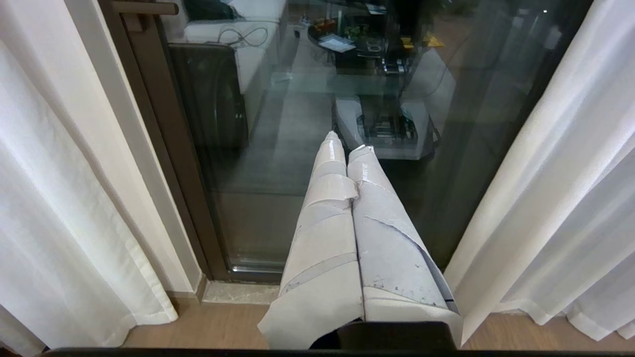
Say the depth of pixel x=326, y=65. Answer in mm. 690
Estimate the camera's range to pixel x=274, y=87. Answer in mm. 733
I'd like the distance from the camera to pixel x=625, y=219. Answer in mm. 801
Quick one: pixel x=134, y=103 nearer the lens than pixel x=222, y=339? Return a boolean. true
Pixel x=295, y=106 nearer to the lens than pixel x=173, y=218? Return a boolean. true
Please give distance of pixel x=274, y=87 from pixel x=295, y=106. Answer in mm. 67
